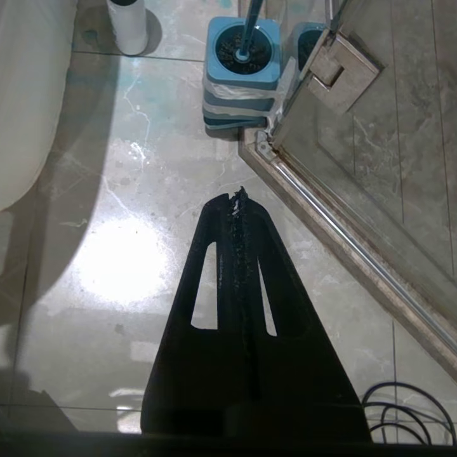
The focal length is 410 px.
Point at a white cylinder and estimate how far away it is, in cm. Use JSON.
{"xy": [128, 25], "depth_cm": 66.5}
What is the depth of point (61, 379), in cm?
61.1
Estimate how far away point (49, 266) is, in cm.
64.5
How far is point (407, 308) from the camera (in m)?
0.61
